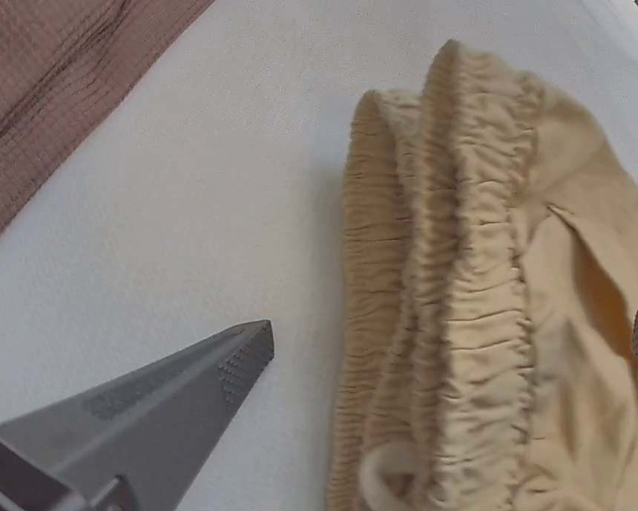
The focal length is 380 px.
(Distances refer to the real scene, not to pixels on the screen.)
Query: Let me check the distance from the spot at pixel <405, 344> to the spot at pixel <282, 67>. Reply in plain English.
Result: The direct distance between the spot at pixel <405, 344> and the spot at pixel <282, 67> works out to 10.4 centimeters.
Query: How far does the camera sit from the spot at pixel <232, 226>? Reply in plain English.
Result: In this image, the depth of the spot at pixel <232, 226> is roughly 11.6 centimeters.
Query: Can you measure the spot at pixel <174, 122> to the spot at pixel <335, 453>? Reply in plain English.
Result: The distance of the spot at pixel <174, 122> from the spot at pixel <335, 453> is about 10.5 centimeters.
Query: quick check: the spot at pixel <405, 344> or the spot at pixel <211, 25> closer to cam? Reply in plain English.
Result: Of the spot at pixel <405, 344> and the spot at pixel <211, 25>, nearest the camera position is the spot at pixel <405, 344>.
Query: What's farther from the viewpoint: the spot at pixel <335, 453> or the spot at pixel <282, 67>? Reply in plain English.
Result: In this photo, of the spot at pixel <335, 453> and the spot at pixel <282, 67>, the more distant one is the spot at pixel <282, 67>.
Query: Estimate how far from the lens the spot at pixel <174, 122> is. Reply in plain English.
Result: The range from the camera to the spot at pixel <174, 122> is 11.4 centimeters.
Query: i need the depth for the spot at pixel <400, 386>
Reply in plain English.
Result: The camera sees the spot at pixel <400, 386> at a depth of 9.3 centimeters.
